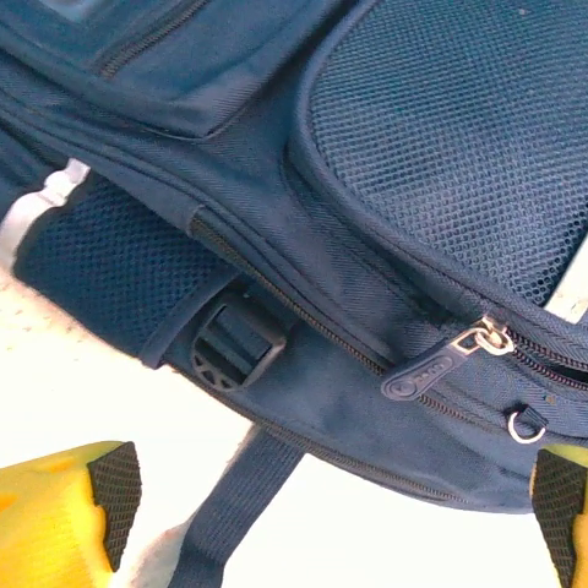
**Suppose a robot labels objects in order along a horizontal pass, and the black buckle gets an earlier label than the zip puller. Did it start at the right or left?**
left

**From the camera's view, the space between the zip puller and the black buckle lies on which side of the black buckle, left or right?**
right

